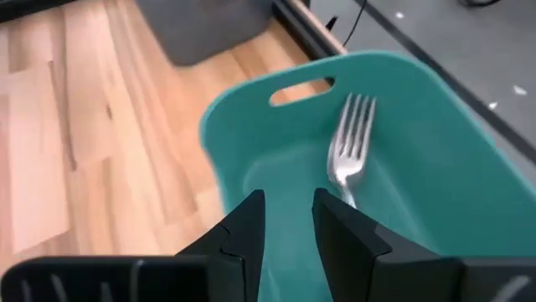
**Should the operator aim the camera further right or left to push the teal bin seen at x=444, y=191 out of the frame sooner?**
left

**Would the teal bin seen at x=444, y=191 sit on the left once the photo is rotated through 180 degrees?**
yes

